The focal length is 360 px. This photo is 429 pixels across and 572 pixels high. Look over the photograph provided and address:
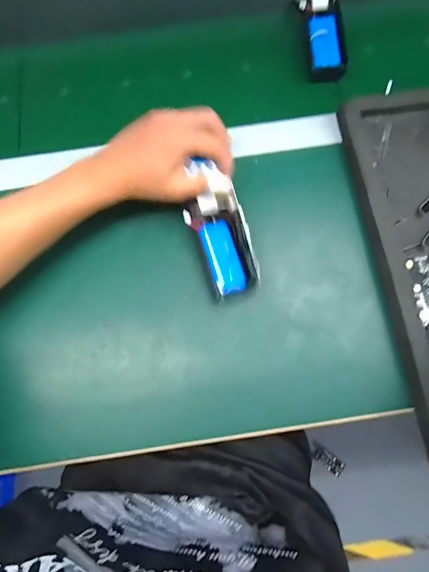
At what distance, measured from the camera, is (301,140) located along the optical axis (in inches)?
16.53

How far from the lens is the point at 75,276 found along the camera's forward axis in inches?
15.37

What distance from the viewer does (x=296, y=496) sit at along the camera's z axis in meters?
0.438

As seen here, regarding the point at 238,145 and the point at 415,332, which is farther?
the point at 238,145

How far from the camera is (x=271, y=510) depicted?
0.430 meters

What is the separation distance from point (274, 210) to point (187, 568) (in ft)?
1.120

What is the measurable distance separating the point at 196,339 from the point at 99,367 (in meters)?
0.115

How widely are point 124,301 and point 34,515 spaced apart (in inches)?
8.13

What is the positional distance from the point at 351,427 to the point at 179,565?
775mm

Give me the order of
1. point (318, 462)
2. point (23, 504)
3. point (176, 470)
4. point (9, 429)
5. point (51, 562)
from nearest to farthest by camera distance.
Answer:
point (51, 562)
point (23, 504)
point (9, 429)
point (176, 470)
point (318, 462)

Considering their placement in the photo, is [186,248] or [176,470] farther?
[176,470]

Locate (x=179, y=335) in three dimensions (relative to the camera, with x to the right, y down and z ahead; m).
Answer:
(-0.041, 0.056, 0.418)

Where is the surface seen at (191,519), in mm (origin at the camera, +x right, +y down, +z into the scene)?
(-26, 252, 399)

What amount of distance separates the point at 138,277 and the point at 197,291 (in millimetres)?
69

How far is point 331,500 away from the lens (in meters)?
0.971

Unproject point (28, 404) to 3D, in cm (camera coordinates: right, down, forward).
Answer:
(-20.1, 12.7, 39.3)

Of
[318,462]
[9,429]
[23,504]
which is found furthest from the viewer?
[318,462]

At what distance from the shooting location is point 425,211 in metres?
0.376

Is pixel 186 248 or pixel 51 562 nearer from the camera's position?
pixel 51 562

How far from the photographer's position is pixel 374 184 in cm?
38.0

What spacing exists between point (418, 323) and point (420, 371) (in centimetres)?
4.5

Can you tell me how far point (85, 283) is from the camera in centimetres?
39.6

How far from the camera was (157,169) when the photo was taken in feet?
1.081
